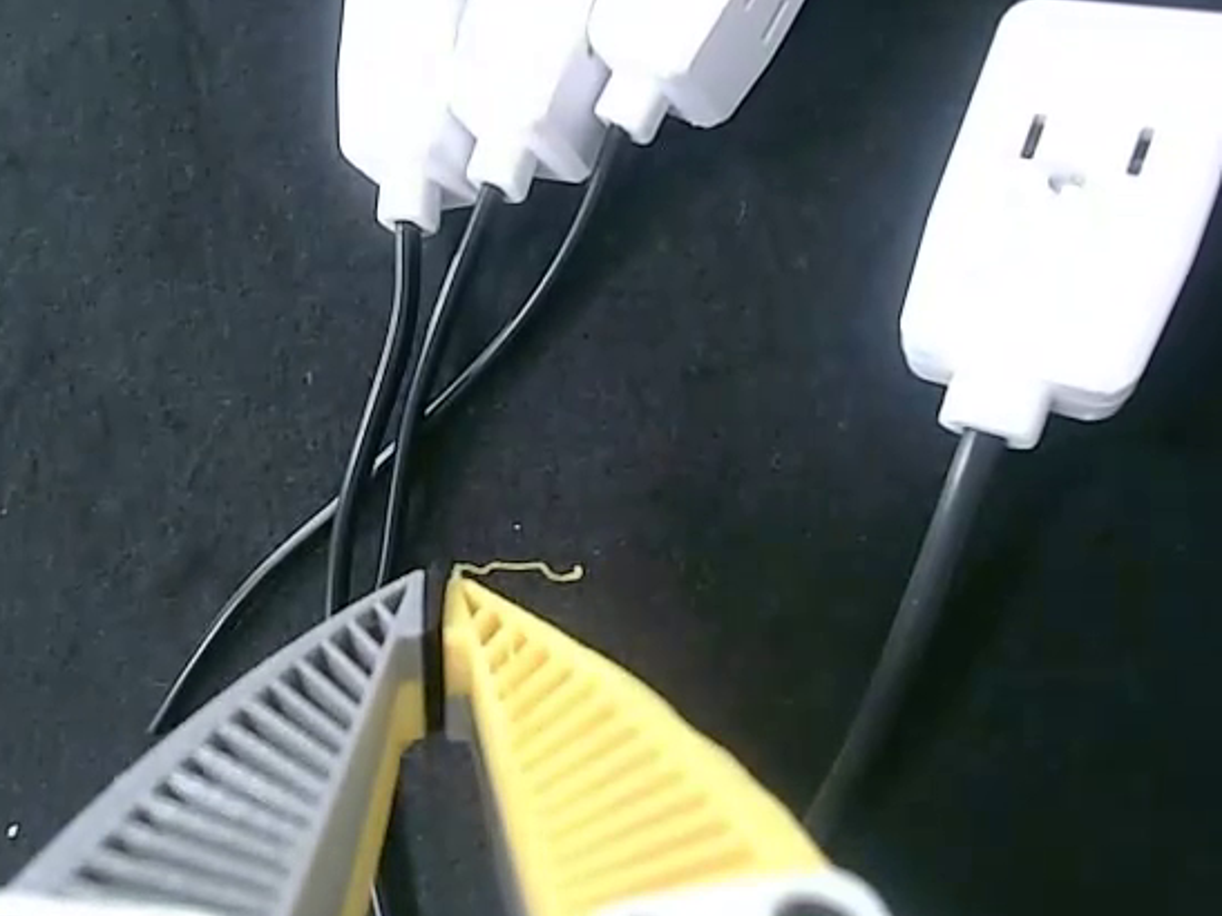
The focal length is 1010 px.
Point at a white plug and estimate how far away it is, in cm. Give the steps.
Position in the image: (1075, 197)
Endpoints: (996, 435), (1139, 7)
Apparent span = √((1139 − 996)² + (435 − 7)²) = 451 px
Actual span ≈ 5.9 cm
Depth = focal length × actual span ÷ apparent span = 1010 × 5.9 ÷ 451 = 13.2 cm
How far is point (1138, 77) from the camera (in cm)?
13.0
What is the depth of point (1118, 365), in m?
0.127
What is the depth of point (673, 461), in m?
0.162
